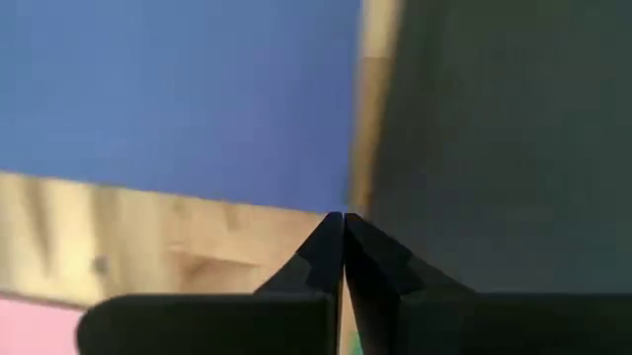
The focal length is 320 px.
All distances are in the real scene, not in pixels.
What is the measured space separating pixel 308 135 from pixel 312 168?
1.2 cm

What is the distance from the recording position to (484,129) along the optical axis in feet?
0.339

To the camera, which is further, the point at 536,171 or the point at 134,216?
the point at 134,216

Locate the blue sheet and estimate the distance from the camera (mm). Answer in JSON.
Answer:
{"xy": [178, 99], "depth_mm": 120}

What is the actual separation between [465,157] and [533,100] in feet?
0.086

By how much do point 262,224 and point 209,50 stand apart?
0.221 ft

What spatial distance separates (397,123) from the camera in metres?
0.108

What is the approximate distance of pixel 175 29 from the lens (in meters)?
0.114

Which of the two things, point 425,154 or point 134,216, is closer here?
point 425,154

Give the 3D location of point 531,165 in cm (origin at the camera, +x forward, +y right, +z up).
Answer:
(10.3, 7.1, 0.4)

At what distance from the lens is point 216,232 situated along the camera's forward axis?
0.131 meters

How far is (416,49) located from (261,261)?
0.319 feet

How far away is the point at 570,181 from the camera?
0.102m

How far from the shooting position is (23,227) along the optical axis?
0.149 meters

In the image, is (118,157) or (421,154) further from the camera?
(118,157)

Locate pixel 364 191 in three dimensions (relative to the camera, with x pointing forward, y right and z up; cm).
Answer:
(11.6, 1.8, -0.5)

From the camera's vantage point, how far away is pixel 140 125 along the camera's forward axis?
0.411 feet

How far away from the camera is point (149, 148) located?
0.127 m
